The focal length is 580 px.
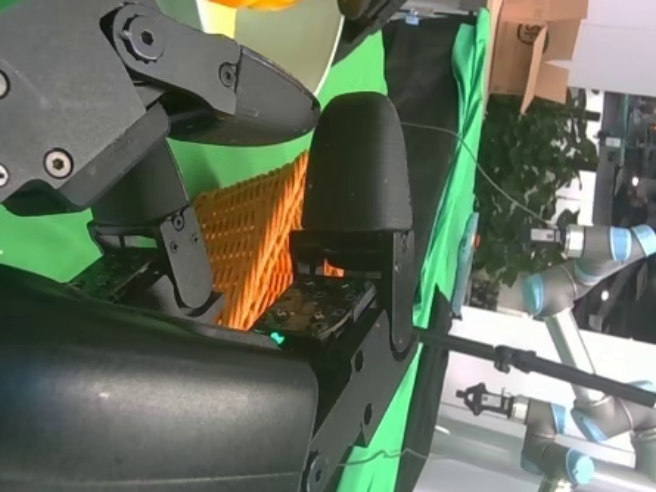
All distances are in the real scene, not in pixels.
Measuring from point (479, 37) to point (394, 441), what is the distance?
0.871m

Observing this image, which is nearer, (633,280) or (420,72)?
(420,72)

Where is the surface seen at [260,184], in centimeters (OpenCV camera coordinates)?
(-4.5, -4.1, 38.1)

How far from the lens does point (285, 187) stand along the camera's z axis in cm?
35.6

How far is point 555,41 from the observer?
221.4 cm

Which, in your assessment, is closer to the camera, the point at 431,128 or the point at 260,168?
the point at 260,168

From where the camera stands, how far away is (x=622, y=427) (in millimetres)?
1560

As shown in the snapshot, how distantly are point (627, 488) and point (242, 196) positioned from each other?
154.8 centimetres

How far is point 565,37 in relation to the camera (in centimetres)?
218.5

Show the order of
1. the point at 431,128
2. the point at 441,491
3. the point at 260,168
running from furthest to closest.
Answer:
the point at 441,491
the point at 431,128
the point at 260,168

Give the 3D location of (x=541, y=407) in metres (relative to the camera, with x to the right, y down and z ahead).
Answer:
(0.533, 0.402, 1.436)

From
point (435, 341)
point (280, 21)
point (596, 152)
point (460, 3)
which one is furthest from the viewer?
point (596, 152)

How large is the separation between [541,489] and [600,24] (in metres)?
1.801

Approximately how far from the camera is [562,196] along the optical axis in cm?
439.5

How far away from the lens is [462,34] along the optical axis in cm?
123.9

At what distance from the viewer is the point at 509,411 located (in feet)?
4.758

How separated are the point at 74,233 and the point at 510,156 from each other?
4.135 m

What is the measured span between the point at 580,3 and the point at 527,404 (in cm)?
151.1

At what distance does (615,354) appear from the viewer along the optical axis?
72.37 inches

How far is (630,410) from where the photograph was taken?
1.560 metres

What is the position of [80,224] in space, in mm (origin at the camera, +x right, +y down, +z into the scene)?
(-131, -11, 302)

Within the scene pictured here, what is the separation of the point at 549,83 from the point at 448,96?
4.347 ft

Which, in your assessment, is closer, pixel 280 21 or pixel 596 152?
pixel 280 21
